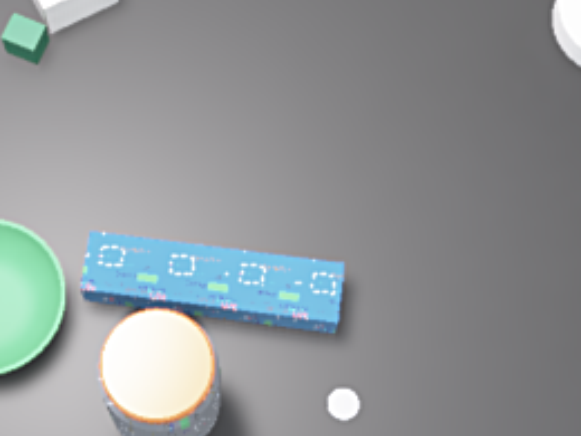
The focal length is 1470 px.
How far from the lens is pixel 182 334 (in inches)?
40.03

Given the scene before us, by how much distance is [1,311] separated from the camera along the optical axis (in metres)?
1.142

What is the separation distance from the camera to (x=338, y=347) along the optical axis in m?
1.148

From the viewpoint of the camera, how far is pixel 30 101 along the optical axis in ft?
3.943

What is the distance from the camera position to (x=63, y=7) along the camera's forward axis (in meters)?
1.192

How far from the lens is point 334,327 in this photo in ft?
3.719

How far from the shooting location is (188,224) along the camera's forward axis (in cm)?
117.4
